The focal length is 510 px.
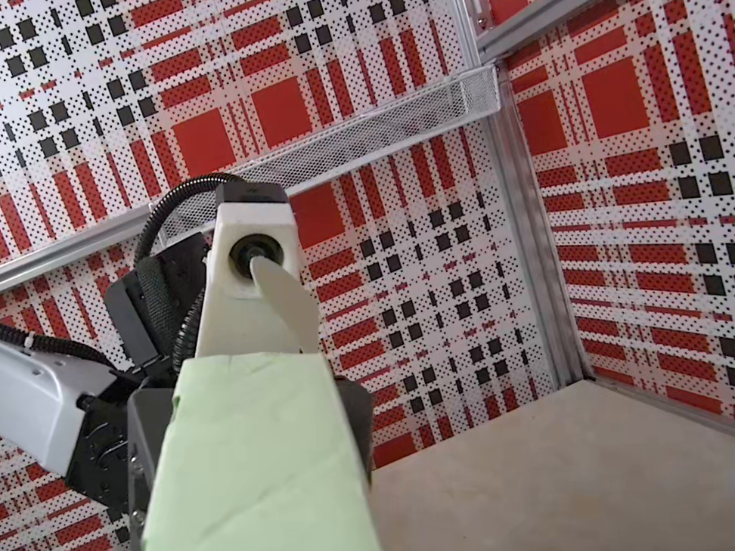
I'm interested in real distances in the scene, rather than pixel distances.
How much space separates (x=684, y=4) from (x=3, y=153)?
29.37 inches

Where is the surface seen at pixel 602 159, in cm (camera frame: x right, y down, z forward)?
(26.3, -12.5, 69.7)

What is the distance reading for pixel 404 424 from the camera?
798 millimetres

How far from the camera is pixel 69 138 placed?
613 mm

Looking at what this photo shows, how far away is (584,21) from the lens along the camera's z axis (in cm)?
64.3

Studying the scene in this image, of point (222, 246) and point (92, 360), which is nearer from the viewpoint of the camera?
point (222, 246)

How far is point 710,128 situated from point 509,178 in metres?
0.26

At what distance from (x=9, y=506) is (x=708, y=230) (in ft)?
2.96

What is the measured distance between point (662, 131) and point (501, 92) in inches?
8.65

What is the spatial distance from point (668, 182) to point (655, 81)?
0.329 feet

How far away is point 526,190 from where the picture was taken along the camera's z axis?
2.658 ft

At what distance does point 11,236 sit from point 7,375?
420mm

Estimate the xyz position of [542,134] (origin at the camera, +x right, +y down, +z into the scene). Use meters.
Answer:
(0.218, -0.172, 0.765)

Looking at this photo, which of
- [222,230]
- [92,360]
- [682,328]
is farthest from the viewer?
[682,328]

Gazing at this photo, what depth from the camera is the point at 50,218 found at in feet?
2.00

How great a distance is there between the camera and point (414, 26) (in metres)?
0.76

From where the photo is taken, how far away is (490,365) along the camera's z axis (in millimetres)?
838

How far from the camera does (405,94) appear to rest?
2.500 ft

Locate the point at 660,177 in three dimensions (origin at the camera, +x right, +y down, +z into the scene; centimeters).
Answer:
(29.7, -9.4, 64.2)

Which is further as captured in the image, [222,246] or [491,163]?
[491,163]

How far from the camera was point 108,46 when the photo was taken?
24.56 inches

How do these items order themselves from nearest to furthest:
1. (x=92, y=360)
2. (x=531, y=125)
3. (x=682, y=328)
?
(x=92, y=360) → (x=682, y=328) → (x=531, y=125)

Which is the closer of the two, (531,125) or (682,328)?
(682,328)
